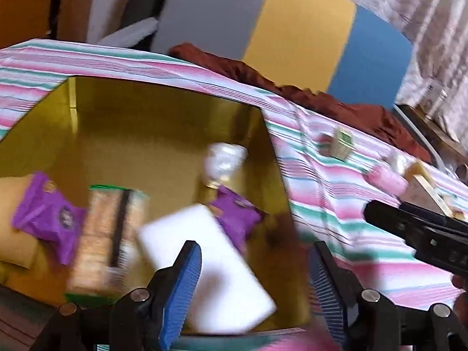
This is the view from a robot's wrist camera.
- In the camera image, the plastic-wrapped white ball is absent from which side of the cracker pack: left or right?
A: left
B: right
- A
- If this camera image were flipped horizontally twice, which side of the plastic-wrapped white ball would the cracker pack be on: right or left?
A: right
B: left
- B
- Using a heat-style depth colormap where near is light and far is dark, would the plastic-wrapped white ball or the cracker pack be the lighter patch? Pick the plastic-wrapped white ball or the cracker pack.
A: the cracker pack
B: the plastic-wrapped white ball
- A
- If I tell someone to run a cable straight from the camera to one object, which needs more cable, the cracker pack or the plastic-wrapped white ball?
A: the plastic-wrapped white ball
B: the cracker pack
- A
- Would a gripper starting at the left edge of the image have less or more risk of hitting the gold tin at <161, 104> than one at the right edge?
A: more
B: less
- A
